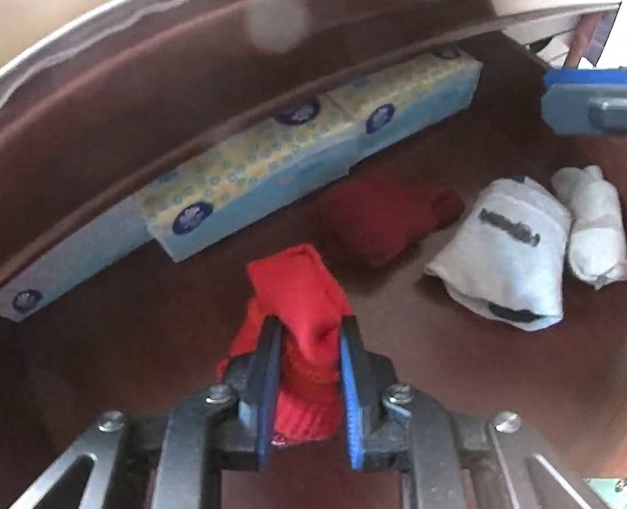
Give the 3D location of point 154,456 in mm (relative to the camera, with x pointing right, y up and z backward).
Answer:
(-36, -46, -65)

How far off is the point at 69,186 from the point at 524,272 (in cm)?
21.7

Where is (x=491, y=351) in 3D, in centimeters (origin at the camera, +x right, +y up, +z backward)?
(10.3, -5.7, -18.1)

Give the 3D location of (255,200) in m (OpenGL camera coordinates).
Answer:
(-0.034, 0.031, -0.202)

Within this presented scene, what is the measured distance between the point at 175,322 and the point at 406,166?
0.611 ft

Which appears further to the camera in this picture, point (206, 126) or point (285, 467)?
point (285, 467)

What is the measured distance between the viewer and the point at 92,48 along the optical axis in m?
0.070

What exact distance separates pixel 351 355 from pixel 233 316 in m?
0.114

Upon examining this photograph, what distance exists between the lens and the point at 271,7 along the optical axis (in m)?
0.087

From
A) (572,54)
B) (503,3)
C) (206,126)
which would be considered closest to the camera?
(206,126)

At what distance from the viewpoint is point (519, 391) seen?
0.169m

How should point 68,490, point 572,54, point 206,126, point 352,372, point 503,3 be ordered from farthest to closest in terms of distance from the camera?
1. point 572,54
2. point 503,3
3. point 206,126
4. point 352,372
5. point 68,490

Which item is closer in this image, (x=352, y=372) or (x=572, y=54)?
(x=352, y=372)

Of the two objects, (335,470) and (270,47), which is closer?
(270,47)

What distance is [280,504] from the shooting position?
0.484 ft

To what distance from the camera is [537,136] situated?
9.08 inches

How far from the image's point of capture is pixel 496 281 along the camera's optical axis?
0.179 meters

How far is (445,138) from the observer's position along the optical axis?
0.256 m

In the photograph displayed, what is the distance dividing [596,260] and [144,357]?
0.950ft

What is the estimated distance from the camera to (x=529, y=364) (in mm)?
176

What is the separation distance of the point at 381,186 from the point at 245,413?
0.176 metres

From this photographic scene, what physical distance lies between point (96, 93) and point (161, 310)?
14.5 cm

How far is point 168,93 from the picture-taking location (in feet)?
0.308
